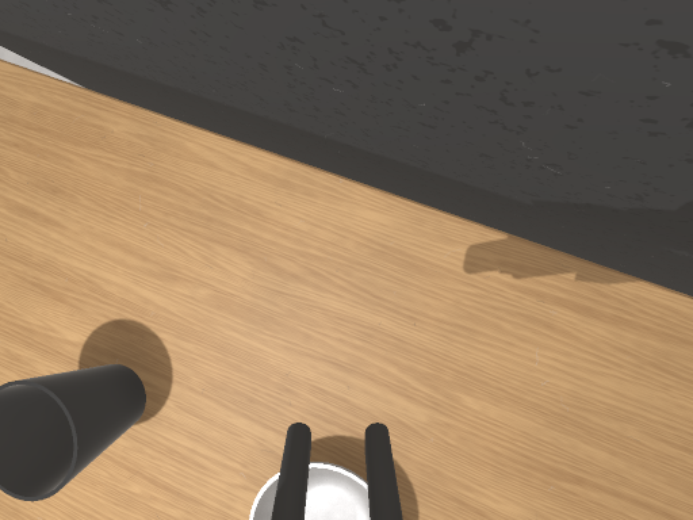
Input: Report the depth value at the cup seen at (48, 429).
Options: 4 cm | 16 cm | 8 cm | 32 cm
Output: 32 cm
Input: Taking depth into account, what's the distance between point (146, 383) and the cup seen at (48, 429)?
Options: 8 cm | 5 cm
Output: 8 cm
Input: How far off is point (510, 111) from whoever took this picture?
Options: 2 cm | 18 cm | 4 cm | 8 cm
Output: 18 cm
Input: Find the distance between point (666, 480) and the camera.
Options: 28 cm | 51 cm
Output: 28 cm
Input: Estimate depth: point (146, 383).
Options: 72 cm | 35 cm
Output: 35 cm
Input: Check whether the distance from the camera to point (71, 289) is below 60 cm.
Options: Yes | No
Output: Yes
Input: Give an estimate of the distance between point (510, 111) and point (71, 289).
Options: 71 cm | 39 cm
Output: 39 cm
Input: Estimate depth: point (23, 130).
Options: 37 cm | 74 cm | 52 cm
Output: 37 cm
